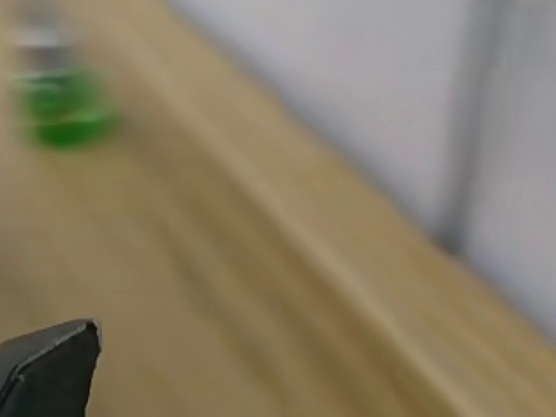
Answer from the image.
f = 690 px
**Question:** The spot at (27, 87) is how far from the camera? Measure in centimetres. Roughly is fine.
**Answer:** That's 37 centimetres.

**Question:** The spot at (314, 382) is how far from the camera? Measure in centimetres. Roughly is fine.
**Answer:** That's 25 centimetres.

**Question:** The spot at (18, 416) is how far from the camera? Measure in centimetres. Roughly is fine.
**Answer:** That's 7 centimetres.

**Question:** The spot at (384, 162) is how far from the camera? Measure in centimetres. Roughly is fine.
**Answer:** That's 39 centimetres.

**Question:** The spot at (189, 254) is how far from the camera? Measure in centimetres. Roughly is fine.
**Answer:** That's 30 centimetres.

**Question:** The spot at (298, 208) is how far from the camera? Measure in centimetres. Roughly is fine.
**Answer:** That's 32 centimetres.

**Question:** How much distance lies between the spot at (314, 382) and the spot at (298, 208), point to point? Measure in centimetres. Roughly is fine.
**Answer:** Approximately 10 centimetres.

